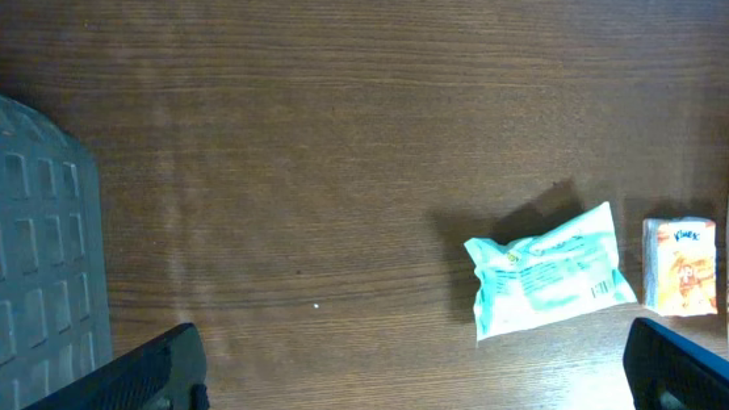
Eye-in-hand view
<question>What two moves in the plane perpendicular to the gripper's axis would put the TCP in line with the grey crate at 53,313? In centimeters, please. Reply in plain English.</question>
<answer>The alignment correction needed for the grey crate at 53,313 in the gripper frame is 20 centimeters left and 9 centimeters down.</answer>
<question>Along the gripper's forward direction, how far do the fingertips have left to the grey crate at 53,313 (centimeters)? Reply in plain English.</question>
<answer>In the pointing direction, the distance still to close between the jaws and the grey crate at 53,313 is 11 centimeters.</answer>
